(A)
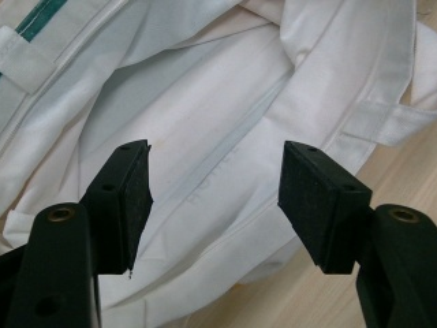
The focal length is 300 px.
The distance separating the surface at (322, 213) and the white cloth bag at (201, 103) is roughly 174 millimeters.
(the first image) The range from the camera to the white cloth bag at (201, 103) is 242 millimeters.
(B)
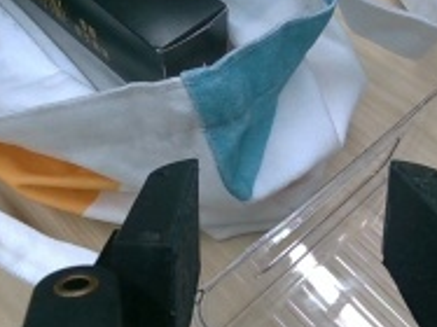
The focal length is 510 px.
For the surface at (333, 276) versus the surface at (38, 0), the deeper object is the surface at (38, 0).
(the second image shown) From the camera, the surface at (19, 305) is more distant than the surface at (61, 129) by 36 millimeters.
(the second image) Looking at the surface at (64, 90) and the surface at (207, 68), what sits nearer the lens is the surface at (207, 68).
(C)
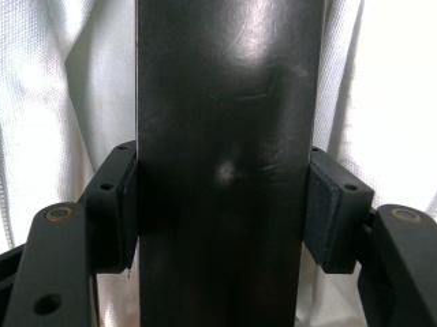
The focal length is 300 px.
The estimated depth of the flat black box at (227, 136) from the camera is 79 millimeters.
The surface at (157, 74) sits 76 millimeters from the camera.
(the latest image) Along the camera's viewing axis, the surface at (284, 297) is 88 millimeters out.
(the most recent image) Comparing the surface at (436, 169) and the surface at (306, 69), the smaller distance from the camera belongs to the surface at (306, 69).
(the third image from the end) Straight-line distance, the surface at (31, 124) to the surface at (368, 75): 216 millimeters.
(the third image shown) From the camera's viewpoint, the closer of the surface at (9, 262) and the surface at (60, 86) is the surface at (9, 262).
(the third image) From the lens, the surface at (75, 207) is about 70 millimeters away.
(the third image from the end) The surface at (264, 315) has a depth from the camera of 191 millimeters.
